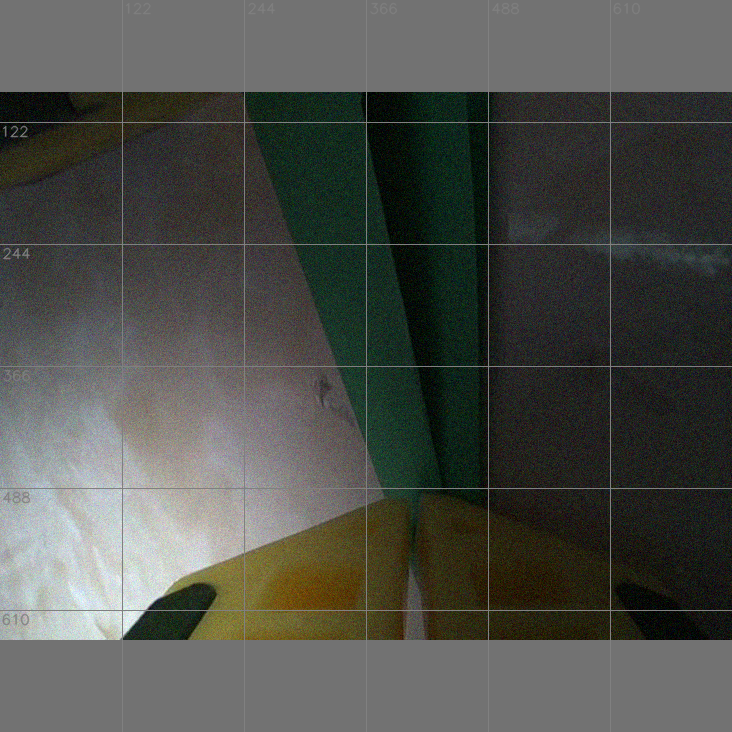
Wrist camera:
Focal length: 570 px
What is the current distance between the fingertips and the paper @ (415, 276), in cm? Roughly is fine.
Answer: 4 cm.
